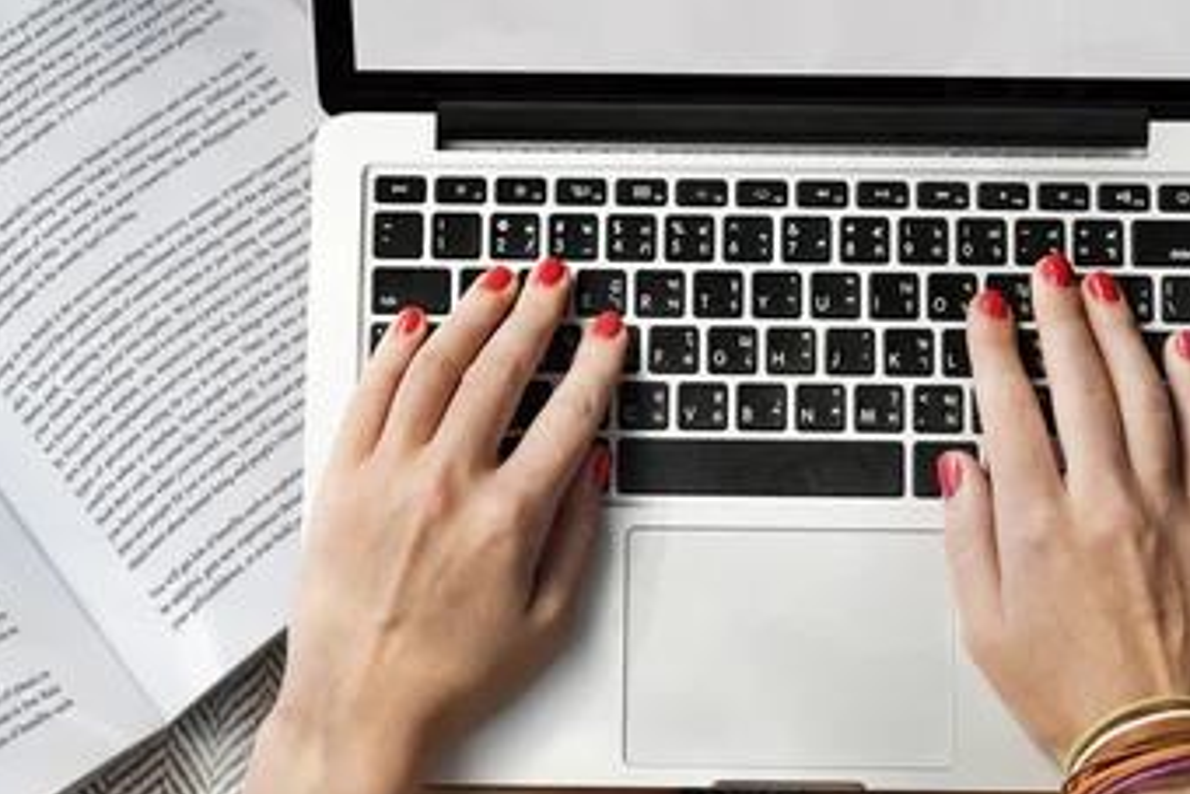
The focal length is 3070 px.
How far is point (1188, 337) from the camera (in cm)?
96.2
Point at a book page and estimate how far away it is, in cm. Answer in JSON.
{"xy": [89, 218], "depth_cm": 103.7}
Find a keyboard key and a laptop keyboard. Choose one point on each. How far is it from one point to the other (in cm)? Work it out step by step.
Keyboard key: pixel (757, 466), depth ~ 95.1 cm
Laptop keyboard: pixel (792, 306), depth ~ 95.9 cm
Gap in the image plane ~ 5.1 cm
Depth gap = 95.9 - 95.1 = 0.8 cm
Straight-line distance = sqrt(gap in the image plane**2 + depth gap**2) = sqrt(5.1**2 + 0.8**2) = 5.2 cm
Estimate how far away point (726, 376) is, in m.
0.957
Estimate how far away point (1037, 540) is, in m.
0.946
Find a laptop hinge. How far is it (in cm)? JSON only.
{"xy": [796, 120], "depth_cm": 96.0}
